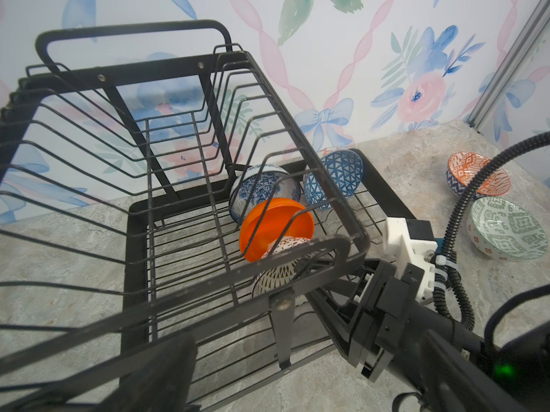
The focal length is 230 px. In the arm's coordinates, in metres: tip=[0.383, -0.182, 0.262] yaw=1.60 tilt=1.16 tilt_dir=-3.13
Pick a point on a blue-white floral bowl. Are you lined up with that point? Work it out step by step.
Blue-white floral bowl: pixel (289, 189)
Spot straight below the gripper: (296, 394)
Error right in the picture: about -0.021 m
Error up in the picture: about 0.267 m
Picture right, in the arm's axes = (cos(yaw), sin(yaw)) = (cos(1.60), sin(1.60)) = (-0.029, 1.000)
Picture up, in the arm's axes = (-sin(yaw), cos(yaw)) = (-1.000, -0.029)
Move = error right * picture right + error up * picture up = -0.021 * (-0.029, 1.000) + 0.267 * (-1.000, -0.029) = (-0.266, -0.029) m
Goal = tip + move = (0.383, -0.182) + (-0.266, -0.029) = (0.117, -0.211) m
Length of the move = sqrt((-0.266)^2 + (-0.029)^2) = 0.268 m
Lined up (within 0.02 m)? 0.268 >= 0.02, so no
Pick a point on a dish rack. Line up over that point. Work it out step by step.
Dish rack: pixel (165, 245)
Spot straight below the gripper: (296, 394)
Error right in the picture: about -0.226 m
Error up in the picture: about 0.189 m
Picture right, in the arm's axes = (cos(yaw), sin(yaw)) = (cos(1.60), sin(1.60)) = (-0.029, 1.000)
Picture up, in the arm's axes = (-sin(yaw), cos(yaw)) = (-1.000, -0.029)
Move = error right * picture right + error up * picture up = -0.226 * (-0.029, 1.000) + 0.189 * (-1.000, -0.029) = (-0.182, -0.231) m
Goal = tip + move = (0.383, -0.182) + (-0.182, -0.231) = (0.201, -0.413) m
Length of the move = sqrt((-0.182)^2 + (-0.231)^2) = 0.294 m
Lined up before moving (within 0.02 m)? 0.294 >= 0.02, so no
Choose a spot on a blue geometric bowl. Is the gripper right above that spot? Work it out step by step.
Blue geometric bowl: pixel (344, 163)
Spot straight below the gripper: (296, 394)
Error right in the picture: about 0.082 m
Error up in the picture: about 0.330 m
Picture right, in the arm's axes = (cos(yaw), sin(yaw)) = (cos(1.60), sin(1.60)) = (-0.029, 1.000)
Picture up, in the arm's axes = (-sin(yaw), cos(yaw)) = (-1.000, -0.029)
Move = error right * picture right + error up * picture up = 0.082 * (-0.029, 1.000) + 0.330 * (-1.000, -0.029) = (-0.332, 0.072) m
Goal = tip + move = (0.383, -0.182) + (-0.332, 0.072) = (0.051, -0.110) m
Length of the move = sqrt((-0.332)^2 + 0.072^2) = 0.340 m
Lined up (within 0.02 m)? 0.340 >= 0.02, so no
